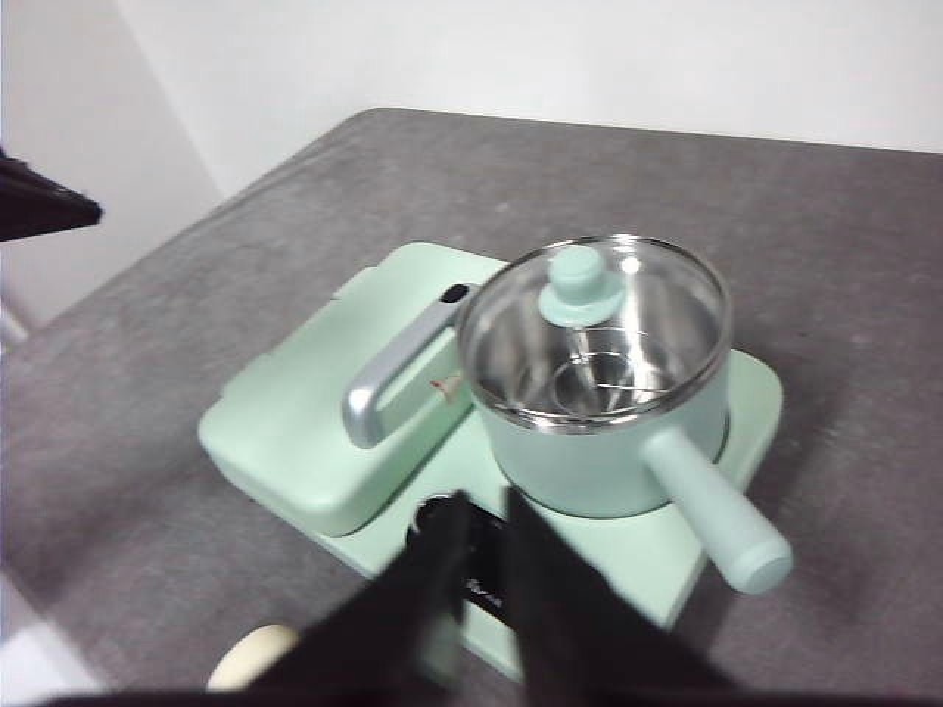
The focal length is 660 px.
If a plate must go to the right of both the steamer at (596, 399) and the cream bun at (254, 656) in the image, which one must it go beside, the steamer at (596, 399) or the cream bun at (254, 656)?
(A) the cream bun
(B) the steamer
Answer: (B) the steamer
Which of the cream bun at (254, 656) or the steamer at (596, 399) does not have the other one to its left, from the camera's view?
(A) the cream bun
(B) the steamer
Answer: (A) the cream bun
